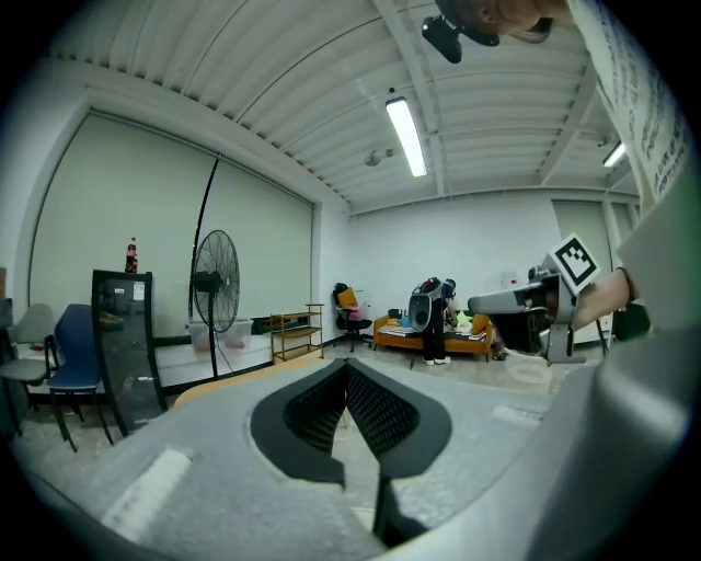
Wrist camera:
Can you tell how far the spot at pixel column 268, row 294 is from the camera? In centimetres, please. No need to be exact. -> about 210 cm
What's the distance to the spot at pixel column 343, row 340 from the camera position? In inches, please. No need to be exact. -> about 123 in
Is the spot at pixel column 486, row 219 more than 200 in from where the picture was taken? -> no
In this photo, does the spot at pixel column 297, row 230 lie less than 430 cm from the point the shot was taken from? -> yes
